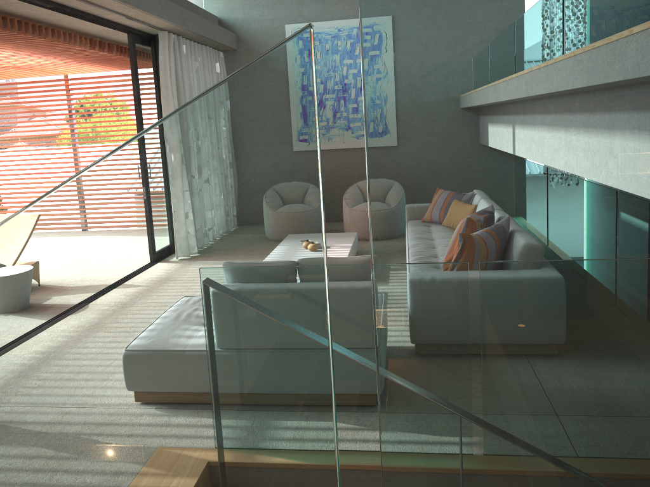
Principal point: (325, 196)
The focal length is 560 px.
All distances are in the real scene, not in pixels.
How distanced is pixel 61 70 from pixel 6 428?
9521 millimetres

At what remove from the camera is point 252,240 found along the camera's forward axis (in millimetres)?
557

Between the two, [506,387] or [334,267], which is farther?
[334,267]

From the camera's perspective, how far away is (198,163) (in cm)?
55

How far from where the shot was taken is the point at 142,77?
7.23m

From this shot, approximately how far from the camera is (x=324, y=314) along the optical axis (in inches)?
22.0

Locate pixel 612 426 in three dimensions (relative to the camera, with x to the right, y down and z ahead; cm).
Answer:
(27, 22, 53)

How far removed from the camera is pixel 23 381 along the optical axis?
62cm

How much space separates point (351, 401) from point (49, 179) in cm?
1695

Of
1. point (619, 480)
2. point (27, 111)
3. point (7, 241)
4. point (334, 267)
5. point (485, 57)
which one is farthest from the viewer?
point (27, 111)

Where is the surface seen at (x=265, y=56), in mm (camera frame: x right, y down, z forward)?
(-57, -133, 530)

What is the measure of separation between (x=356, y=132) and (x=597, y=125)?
28.7ft

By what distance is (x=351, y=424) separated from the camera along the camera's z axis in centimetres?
285

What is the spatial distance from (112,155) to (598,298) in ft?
1.60

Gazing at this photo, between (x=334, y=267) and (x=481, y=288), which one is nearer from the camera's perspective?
(x=481, y=288)

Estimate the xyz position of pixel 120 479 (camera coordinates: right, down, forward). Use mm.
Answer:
(-224, 311, 615)

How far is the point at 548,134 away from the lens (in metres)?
0.50

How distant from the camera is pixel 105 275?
23.0 inches

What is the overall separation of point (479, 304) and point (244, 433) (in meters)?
0.28

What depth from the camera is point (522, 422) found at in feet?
1.79

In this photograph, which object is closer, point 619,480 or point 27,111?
point 619,480

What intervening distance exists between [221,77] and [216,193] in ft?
29.6

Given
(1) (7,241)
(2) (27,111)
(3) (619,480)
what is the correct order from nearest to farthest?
1. (3) (619,480)
2. (1) (7,241)
3. (2) (27,111)
